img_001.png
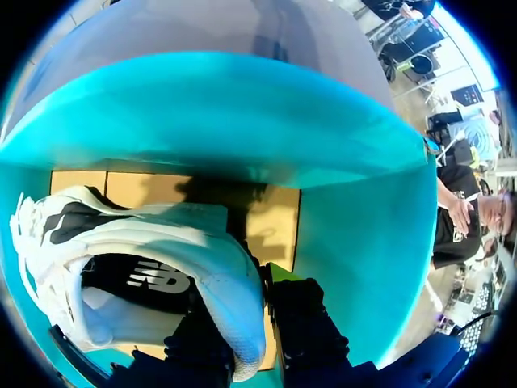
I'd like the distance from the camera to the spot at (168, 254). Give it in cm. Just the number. 7.1
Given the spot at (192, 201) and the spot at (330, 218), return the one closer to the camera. spot at (330, 218)
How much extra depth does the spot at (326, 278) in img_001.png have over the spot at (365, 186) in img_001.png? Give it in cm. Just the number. 2.7
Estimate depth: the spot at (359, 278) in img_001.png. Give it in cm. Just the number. 8.0
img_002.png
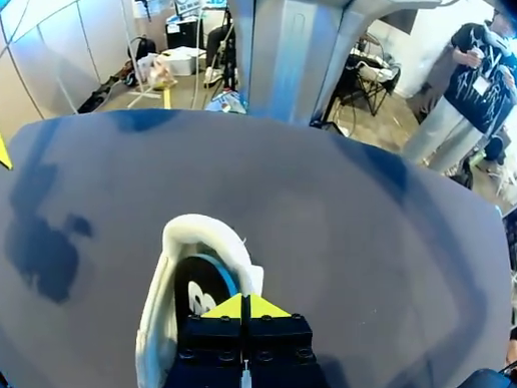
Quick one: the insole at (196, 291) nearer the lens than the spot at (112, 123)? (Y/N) Y
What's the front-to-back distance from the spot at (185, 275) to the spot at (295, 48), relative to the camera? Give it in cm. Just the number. 32.7
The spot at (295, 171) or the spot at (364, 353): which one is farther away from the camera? spot at (295, 171)
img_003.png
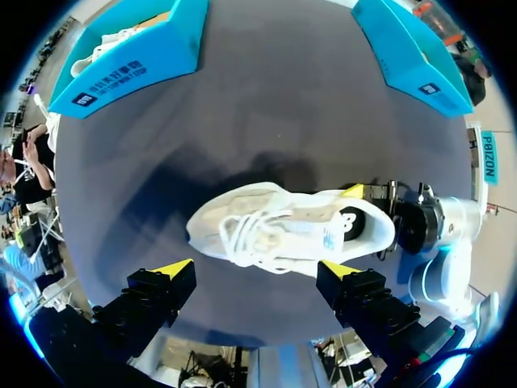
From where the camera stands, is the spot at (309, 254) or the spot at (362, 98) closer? spot at (309, 254)
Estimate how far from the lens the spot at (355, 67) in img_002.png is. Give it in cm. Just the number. 146.1
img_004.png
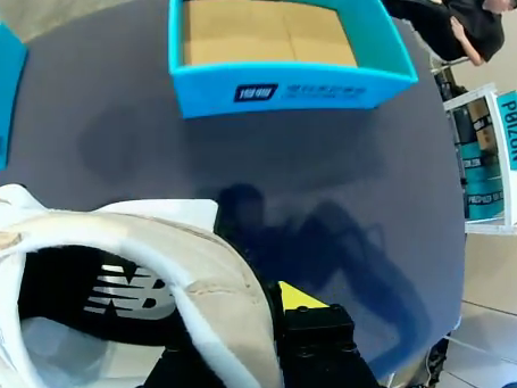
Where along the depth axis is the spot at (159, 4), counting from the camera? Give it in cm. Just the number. 35.9
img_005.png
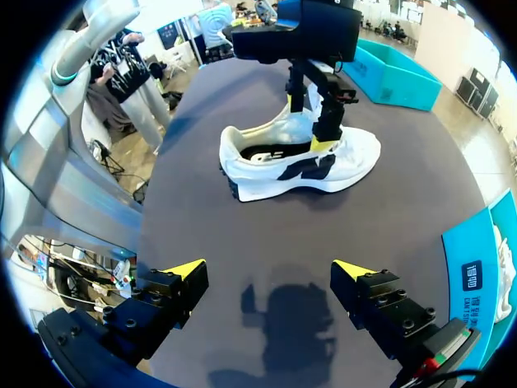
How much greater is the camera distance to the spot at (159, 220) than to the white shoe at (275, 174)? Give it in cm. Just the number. 7.8
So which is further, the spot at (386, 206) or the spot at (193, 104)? spot at (193, 104)
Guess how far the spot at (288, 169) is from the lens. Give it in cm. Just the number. 23.9
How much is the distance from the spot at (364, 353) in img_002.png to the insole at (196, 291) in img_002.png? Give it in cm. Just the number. 20.8
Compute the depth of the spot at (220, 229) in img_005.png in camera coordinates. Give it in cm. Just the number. 29.0
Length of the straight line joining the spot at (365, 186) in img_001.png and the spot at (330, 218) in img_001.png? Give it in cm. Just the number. 4.2
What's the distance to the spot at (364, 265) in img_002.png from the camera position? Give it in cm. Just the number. 22.7
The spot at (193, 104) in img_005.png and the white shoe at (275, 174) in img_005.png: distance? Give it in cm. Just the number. 46.4
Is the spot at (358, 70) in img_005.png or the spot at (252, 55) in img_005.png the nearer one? spot at (252, 55) in img_005.png
